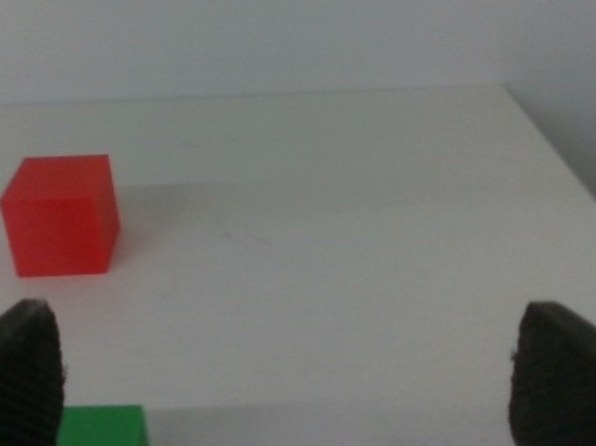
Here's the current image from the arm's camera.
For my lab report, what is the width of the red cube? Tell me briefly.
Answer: Something like 2.5 inches.
